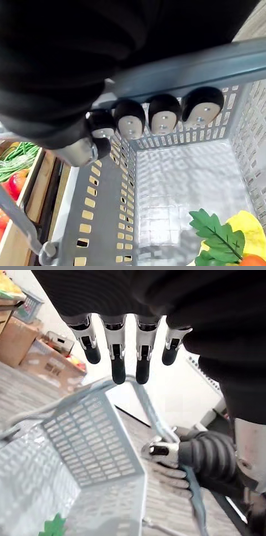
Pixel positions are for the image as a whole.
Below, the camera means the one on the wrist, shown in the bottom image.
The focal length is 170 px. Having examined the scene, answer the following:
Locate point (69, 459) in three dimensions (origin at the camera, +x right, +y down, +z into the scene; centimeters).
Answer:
(-16.0, 14.4, 42.2)

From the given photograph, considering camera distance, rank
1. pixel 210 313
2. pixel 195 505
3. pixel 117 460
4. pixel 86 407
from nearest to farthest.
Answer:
pixel 210 313
pixel 195 505
pixel 86 407
pixel 117 460

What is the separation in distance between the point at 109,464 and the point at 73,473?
105mm

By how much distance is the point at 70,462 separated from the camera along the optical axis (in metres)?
0.425

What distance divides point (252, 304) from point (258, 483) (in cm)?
10.2

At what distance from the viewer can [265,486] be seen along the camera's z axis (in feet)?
0.327

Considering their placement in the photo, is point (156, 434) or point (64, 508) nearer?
point (156, 434)

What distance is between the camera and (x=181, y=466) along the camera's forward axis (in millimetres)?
188

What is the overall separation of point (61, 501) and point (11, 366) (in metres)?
1.622

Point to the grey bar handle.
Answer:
(143, 405)

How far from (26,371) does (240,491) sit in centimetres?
193.3

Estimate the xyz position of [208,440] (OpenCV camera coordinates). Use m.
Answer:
(0.080, 0.039, 0.174)

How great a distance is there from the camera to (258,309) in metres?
0.046

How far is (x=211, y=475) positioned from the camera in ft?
0.536

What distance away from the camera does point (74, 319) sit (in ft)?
0.325

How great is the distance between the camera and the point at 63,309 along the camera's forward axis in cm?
8.5

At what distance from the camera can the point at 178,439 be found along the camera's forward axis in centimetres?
20.5

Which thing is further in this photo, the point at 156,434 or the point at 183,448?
the point at 156,434
